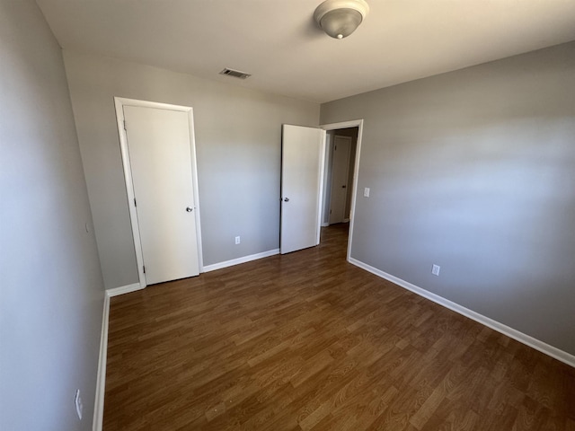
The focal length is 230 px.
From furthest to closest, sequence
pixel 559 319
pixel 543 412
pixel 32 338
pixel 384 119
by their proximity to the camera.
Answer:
1. pixel 384 119
2. pixel 559 319
3. pixel 543 412
4. pixel 32 338

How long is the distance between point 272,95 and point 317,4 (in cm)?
193

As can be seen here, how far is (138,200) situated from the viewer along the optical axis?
98.6 inches

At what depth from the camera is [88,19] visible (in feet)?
5.08

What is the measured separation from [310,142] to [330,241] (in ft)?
6.25

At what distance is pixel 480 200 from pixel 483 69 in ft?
3.81

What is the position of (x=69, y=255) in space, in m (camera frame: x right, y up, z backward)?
(-1.26, -0.23, -1.34)

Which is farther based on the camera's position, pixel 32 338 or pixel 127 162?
pixel 127 162

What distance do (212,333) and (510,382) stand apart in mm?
2291

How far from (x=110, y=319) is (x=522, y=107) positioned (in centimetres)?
403

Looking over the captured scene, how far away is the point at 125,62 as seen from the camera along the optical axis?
222 cm

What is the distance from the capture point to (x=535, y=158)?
184 cm

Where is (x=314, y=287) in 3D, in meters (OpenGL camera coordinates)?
(0.32, -0.87, -2.80)

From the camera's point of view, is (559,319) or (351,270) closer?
(559,319)

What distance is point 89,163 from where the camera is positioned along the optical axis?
7.27 feet

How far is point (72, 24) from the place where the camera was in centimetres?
161

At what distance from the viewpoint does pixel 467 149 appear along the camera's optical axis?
86.5 inches

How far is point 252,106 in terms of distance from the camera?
120 inches

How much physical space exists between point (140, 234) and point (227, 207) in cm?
104

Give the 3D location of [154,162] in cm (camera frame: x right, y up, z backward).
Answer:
(-143, 58, -250)

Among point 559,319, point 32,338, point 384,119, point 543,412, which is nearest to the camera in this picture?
point 32,338

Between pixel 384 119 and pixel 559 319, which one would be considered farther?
pixel 384 119

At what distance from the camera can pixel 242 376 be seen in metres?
1.64
